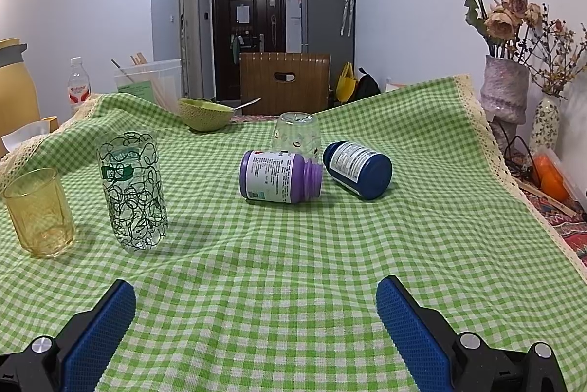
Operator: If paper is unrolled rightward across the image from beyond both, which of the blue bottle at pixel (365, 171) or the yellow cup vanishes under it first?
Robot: The yellow cup.
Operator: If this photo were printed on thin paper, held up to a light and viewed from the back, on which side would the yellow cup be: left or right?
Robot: Right.
